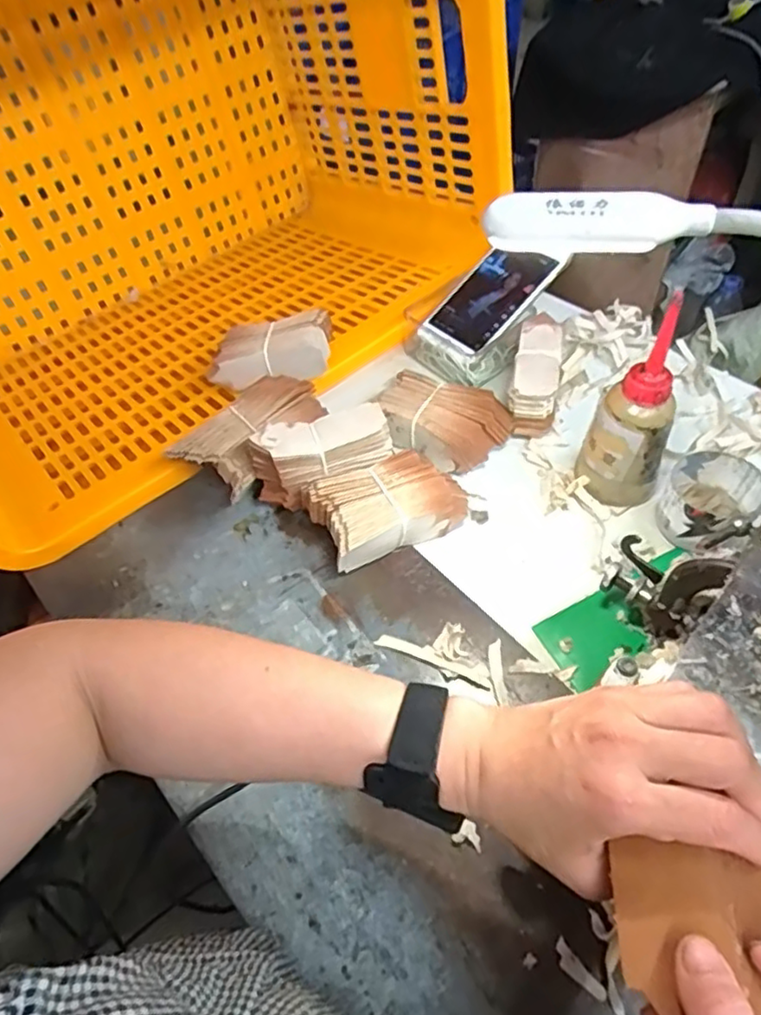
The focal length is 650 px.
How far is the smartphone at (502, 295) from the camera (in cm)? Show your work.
Edge pixels: (539, 251), (451, 343)
Real size parallel to the image plane ~ 12.6 cm
Size in pixels = sqrt((539 - 451)**2 + (343 - 251)**2) = 127 px
Distance = focal length * real size / size in pixels = 650 * 12.6 / 127 = 64.5 cm
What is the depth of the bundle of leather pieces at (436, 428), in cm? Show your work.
Edge pixels: (376, 398), (512, 432)
Real size parallel to the image plane ~ 12.8 cm
Size in pixels = sqrt((512 - 376)**2 + (432 - 398)**2) = 140 px
Distance = focal length * real size / size in pixels = 650 * 12.8 / 140 = 59.4 cm
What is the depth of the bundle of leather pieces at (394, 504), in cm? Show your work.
Edge pixels: (327, 531), (455, 480)
Real size parallel to the image plane ~ 11.4 cm
Size in pixels = sqrt((455 - 327)**2 + (531 - 480)**2) = 138 px
Distance = focal length * real size / size in pixels = 650 * 11.4 / 138 = 53.7 cm
